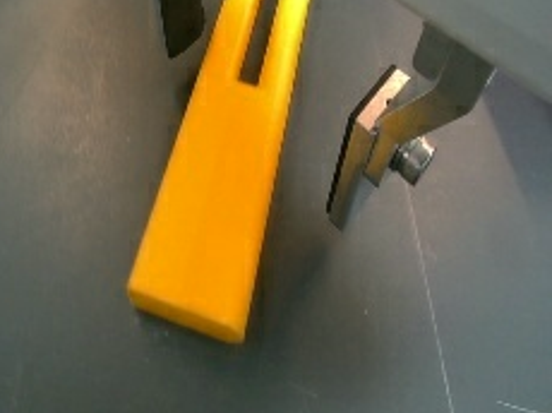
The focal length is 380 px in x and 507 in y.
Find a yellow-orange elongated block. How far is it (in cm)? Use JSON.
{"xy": [198, 255], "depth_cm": 12.5}
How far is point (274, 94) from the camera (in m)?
0.155
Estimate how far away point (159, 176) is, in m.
0.154
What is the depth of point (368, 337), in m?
0.132
